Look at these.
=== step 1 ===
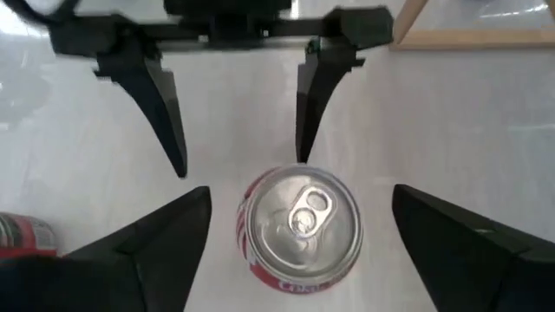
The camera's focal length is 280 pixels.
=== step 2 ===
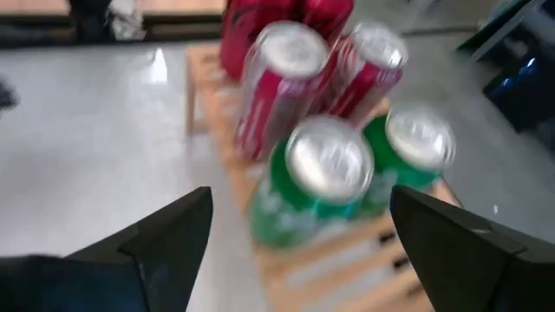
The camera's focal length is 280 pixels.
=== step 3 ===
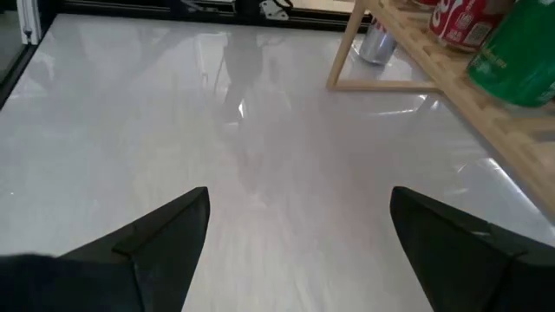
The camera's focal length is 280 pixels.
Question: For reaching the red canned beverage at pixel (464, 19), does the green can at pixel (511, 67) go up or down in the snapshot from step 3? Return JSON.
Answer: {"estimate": "up"}

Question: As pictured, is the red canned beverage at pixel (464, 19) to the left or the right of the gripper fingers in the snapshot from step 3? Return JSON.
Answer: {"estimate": "right"}

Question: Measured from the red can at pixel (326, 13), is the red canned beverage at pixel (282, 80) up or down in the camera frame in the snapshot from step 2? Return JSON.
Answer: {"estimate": "down"}

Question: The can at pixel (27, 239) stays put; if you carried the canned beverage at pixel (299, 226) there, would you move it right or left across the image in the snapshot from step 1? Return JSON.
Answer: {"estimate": "left"}

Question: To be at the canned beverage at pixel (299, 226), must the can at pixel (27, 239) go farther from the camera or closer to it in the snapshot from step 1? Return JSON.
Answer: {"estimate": "closer"}

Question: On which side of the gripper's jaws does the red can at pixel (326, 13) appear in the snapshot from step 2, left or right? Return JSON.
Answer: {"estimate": "right"}

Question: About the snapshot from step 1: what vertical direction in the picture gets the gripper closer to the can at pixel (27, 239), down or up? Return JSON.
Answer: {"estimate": "down"}

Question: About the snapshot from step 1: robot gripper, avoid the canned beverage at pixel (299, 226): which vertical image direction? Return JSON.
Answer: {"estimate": "up"}

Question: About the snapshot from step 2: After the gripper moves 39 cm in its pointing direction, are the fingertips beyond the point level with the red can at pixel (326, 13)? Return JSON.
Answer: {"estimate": true}

